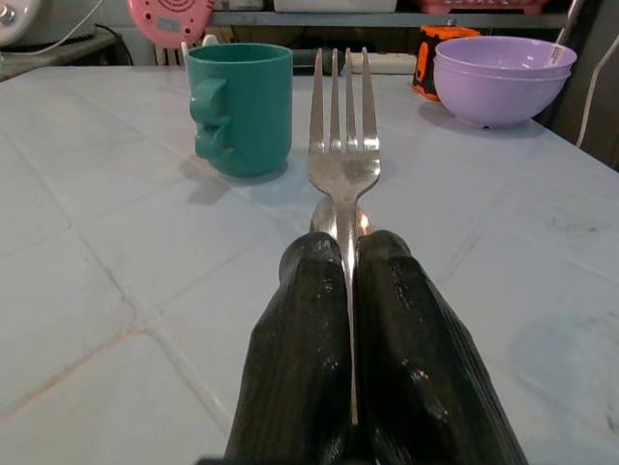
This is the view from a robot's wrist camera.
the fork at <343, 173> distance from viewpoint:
4.8 in
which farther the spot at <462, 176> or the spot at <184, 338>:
the spot at <462, 176>
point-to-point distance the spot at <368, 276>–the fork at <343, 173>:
2.1 in
